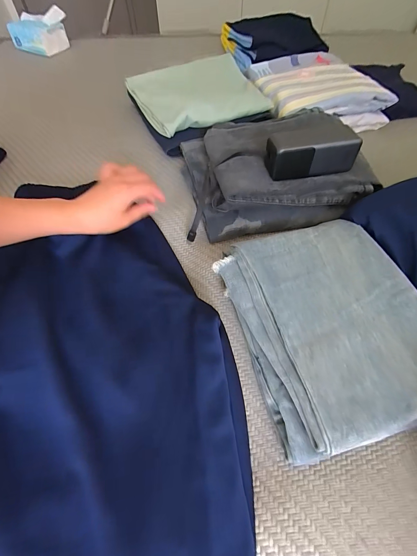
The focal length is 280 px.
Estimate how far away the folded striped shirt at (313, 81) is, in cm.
66.0
